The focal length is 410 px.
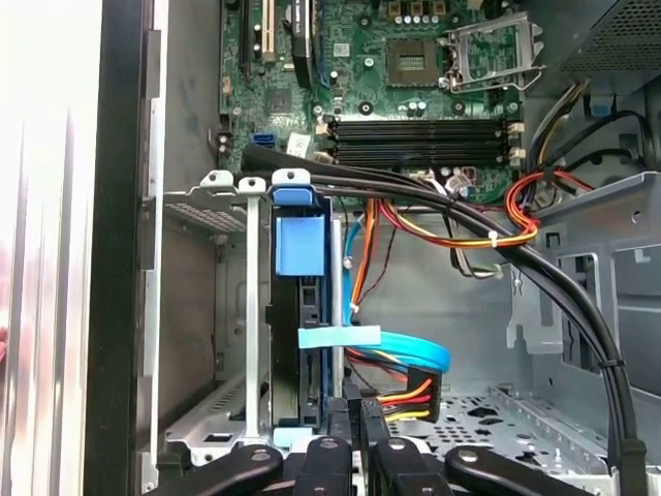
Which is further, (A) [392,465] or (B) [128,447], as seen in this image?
(B) [128,447]

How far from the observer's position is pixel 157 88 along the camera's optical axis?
0.593ft

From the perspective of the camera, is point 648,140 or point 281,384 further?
point 648,140

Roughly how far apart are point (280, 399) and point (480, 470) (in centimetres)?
10.0

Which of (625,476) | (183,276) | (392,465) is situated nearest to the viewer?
(392,465)

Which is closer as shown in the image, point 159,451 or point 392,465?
point 392,465

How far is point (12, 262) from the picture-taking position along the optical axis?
347 millimetres

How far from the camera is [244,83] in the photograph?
334 millimetres

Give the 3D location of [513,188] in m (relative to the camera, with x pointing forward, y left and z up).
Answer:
(0.294, -0.133, 0.046)

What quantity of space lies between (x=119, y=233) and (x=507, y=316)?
0.955 feet

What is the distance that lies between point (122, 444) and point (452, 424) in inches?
7.46

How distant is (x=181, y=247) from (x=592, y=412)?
0.273 m

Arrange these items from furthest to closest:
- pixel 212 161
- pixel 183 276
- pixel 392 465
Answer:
pixel 212 161 → pixel 183 276 → pixel 392 465

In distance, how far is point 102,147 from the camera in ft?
0.564

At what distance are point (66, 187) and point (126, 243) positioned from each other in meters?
0.239

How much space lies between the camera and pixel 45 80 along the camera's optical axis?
0.359 metres

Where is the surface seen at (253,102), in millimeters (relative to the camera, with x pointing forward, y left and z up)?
(334, 63, 123)

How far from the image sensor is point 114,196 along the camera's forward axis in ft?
0.557

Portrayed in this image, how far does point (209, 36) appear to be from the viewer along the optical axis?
0.316m

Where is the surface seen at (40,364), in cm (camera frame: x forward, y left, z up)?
(33.8, 24.3, -9.4)

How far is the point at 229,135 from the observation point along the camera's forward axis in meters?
0.327

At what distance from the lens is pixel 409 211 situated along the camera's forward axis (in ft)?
1.097

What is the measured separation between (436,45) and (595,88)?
0.132 m
